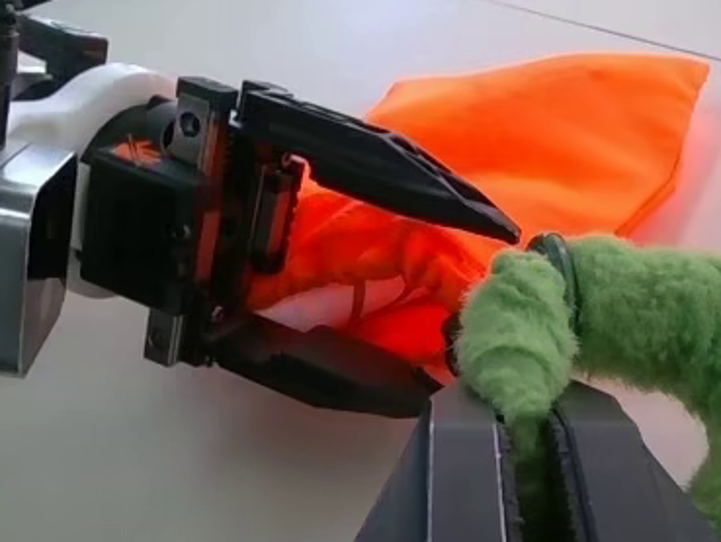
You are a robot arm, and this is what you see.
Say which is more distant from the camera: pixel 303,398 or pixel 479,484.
pixel 303,398

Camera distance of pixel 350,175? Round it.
8 inches

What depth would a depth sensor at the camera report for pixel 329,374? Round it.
8 inches

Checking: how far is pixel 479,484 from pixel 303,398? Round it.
6 inches

